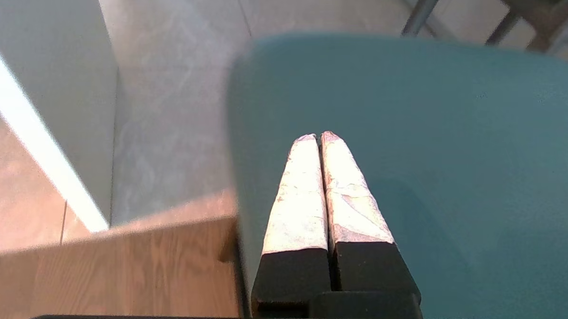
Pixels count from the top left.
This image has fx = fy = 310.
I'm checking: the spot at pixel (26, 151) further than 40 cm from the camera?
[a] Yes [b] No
a

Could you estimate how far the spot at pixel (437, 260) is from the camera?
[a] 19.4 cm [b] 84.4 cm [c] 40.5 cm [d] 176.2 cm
a

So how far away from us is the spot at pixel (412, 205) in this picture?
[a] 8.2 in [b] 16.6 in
a

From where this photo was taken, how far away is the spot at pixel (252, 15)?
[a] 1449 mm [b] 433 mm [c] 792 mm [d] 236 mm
a

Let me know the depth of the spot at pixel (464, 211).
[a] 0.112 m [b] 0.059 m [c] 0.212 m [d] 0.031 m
c

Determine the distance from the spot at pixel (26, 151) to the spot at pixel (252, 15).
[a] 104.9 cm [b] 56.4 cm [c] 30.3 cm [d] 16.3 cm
a

